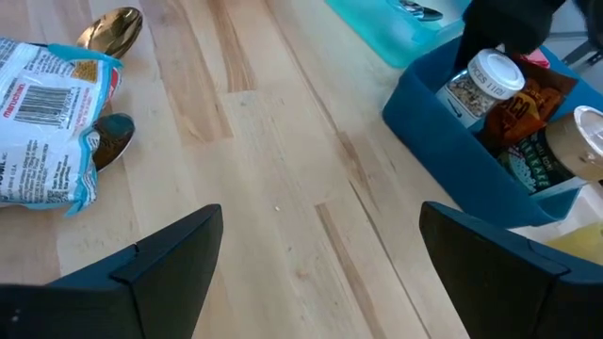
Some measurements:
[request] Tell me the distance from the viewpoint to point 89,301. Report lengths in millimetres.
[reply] About 48 mm.
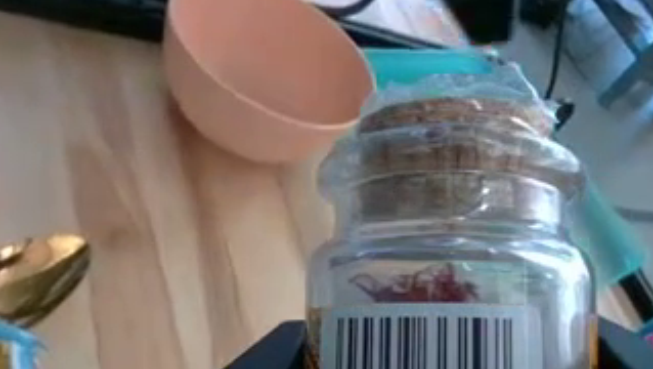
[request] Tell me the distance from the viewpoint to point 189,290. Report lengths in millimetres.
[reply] About 385 mm.
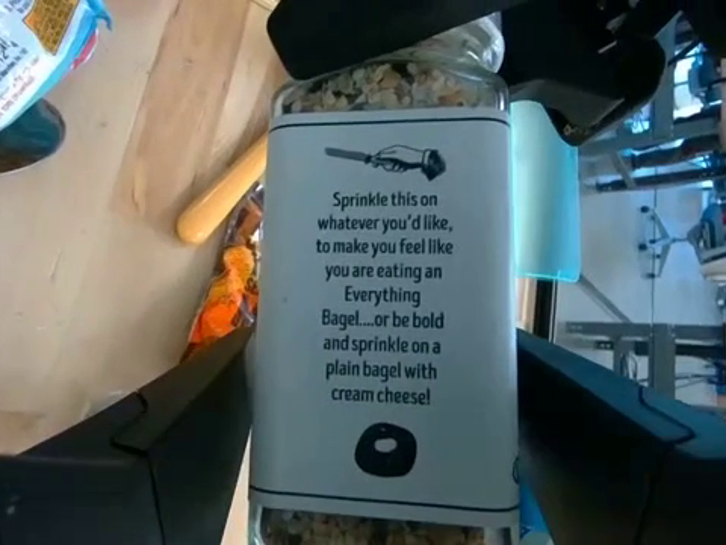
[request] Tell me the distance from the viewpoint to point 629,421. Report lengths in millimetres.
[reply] About 66 mm.
